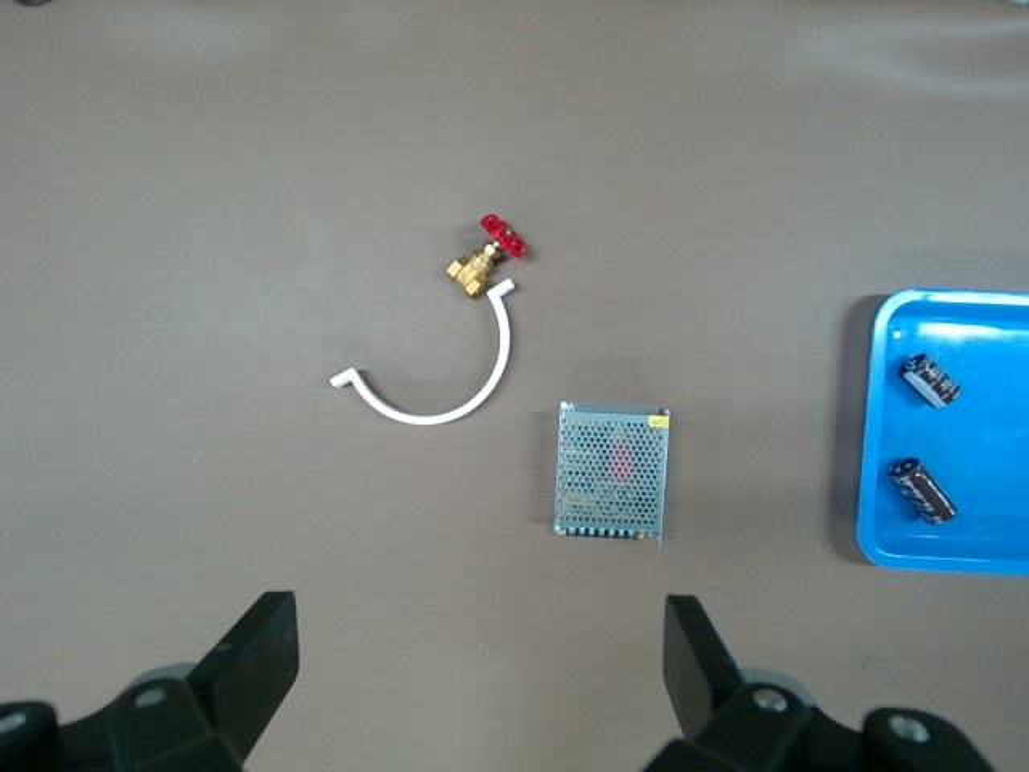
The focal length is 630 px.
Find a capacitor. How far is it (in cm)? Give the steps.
Pixel: (930, 377)
Edges: (908, 359), (951, 402)
Apparent size = sqrt((951 - 908)^2 + (402 - 359)^2) = 61 px
Actual size ≈ 5.5 cm
Distance = focal length * actual size / apparent size = 630 * 5.5 / 61 = 56.8 cm
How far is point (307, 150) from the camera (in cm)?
60.6
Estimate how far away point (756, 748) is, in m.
0.091
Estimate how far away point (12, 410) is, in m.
0.626
